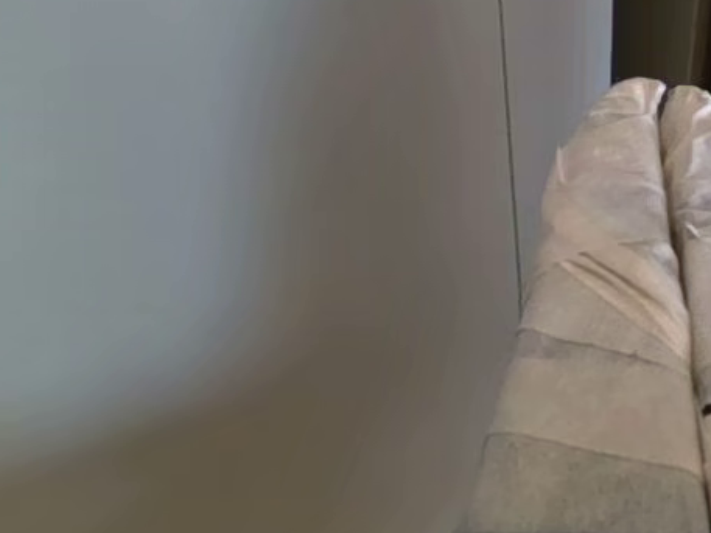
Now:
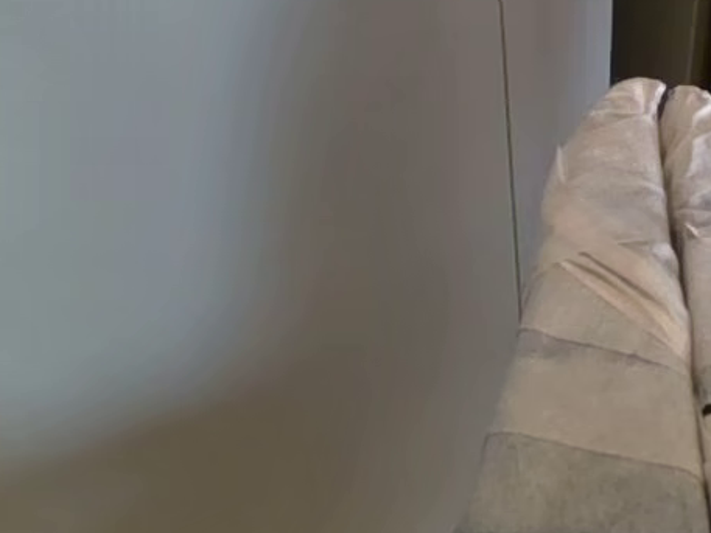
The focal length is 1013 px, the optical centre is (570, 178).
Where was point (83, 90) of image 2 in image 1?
[82, 95]
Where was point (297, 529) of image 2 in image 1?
[299, 530]
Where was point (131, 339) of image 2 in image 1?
[132, 342]
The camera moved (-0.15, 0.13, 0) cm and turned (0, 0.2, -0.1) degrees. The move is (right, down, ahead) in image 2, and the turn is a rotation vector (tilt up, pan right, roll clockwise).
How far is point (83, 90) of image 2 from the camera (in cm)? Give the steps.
Match in image 1: (82, 95)
Lens distortion: small
Corrected for the turn = (82, 95) rotated by (0, -0.2, 0.1) degrees = (78, 94)
Parallax in x = 78 − 83 = -5 px, too small to triangulate
Estimated depth ≈ 31.1 cm
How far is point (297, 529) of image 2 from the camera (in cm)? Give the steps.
Match in image 1: (299, 530)
Lens distortion: small
Corrected for the turn = (299, 530) rotated by (0, -0.2, 0.1) degrees = (295, 530)
Parallax in x = 295 − 297 = -2 px, too small to triangulate
Estimated depth ≈ 53.3 cm
